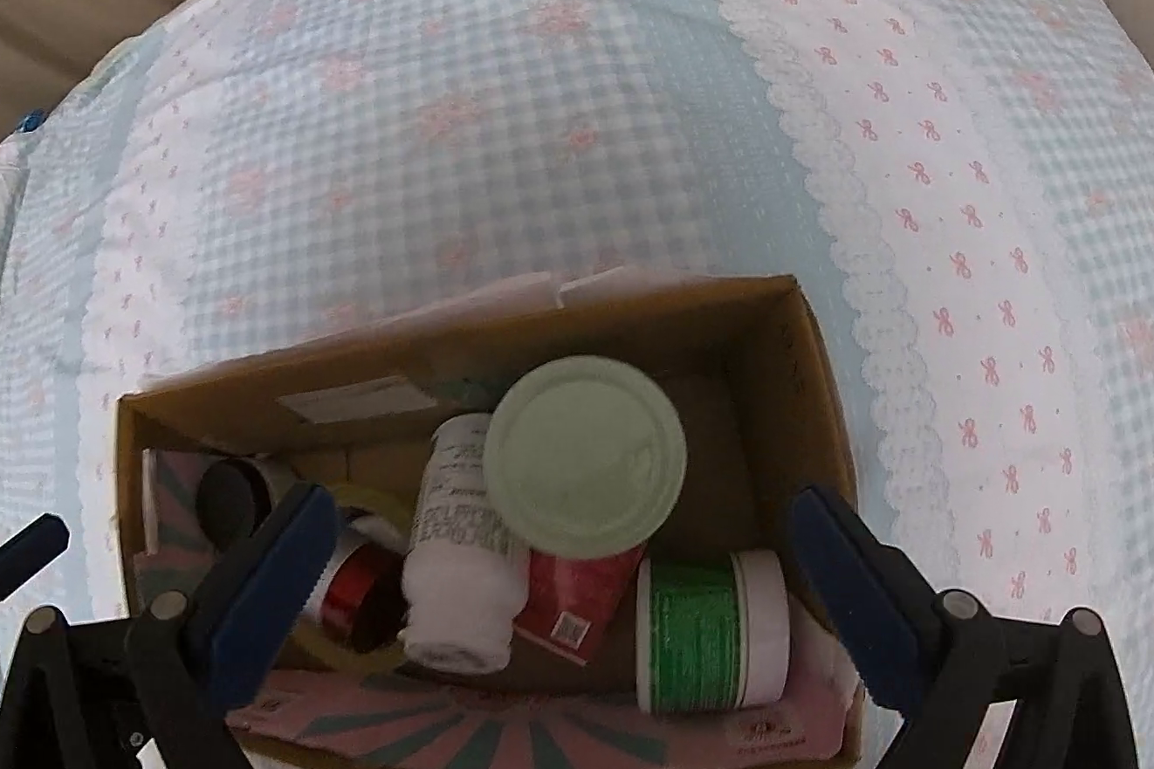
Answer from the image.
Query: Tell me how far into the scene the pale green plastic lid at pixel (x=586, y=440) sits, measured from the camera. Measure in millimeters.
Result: 172 mm
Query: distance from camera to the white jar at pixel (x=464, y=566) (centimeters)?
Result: 17.3 cm
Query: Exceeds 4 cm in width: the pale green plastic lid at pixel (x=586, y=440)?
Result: yes
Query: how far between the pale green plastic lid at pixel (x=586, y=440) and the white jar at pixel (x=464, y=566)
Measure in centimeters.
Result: 6.3 cm
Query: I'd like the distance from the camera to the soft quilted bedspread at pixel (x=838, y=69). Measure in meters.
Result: 0.265 m
